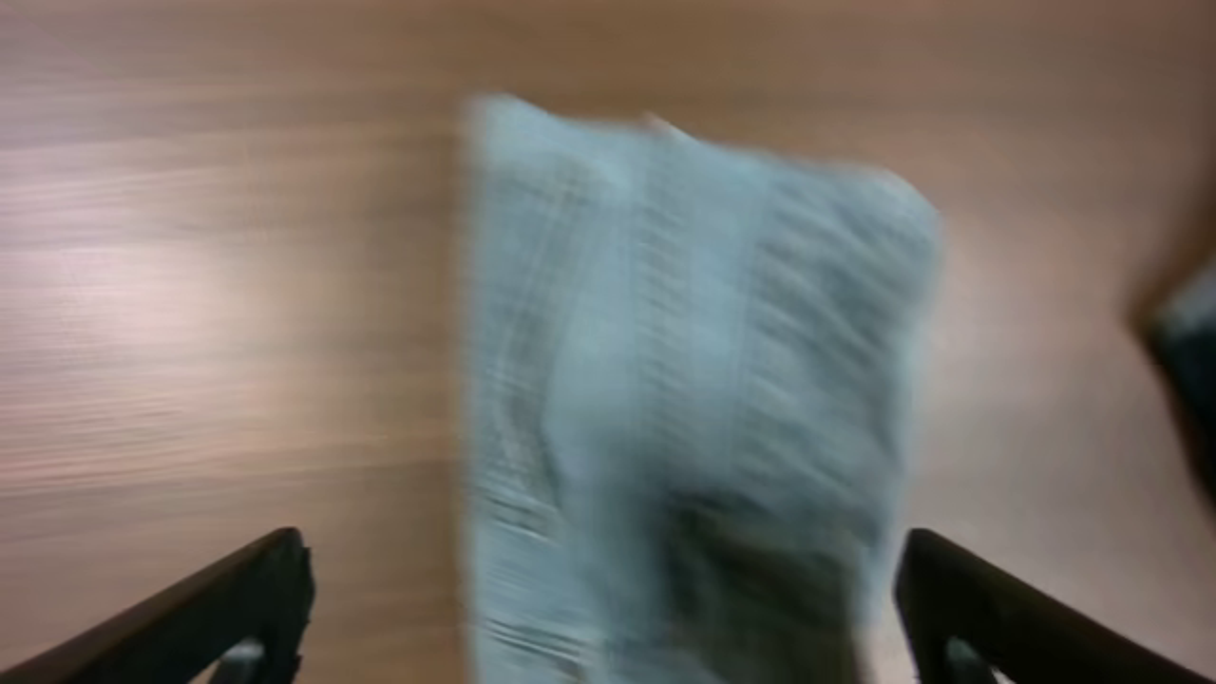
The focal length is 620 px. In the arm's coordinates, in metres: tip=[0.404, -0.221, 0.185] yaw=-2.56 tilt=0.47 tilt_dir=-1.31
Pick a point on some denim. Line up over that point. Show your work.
Denim: pixel (703, 274)
Going straight down, the gripper lands at: (542, 408)
Gap right in the picture: about 0.076 m
Gap up in the picture: about 0.063 m
Picture right, in the arm's axes = (cos(yaw), sin(yaw)) = (cos(-2.56), sin(-2.56)) = (-0.836, -0.549)
Picture up, in the arm's axes = (-sin(yaw), cos(yaw)) = (0.549, -0.836)
Move = gap right * picture right + gap up * picture up = 0.076 * (-0.836, -0.549) + 0.063 * (0.549, -0.836) = (-0.029, -0.094) m
New position = tip + move = (0.404, -0.221) + (-0.029, -0.094) = (0.375, -0.315) m
Length of the move = sqrt((-0.029)^2 + (-0.094)^2) = 0.098 m
Lined up before moving (within 0.02 m)? 0.098 >= 0.02, so no
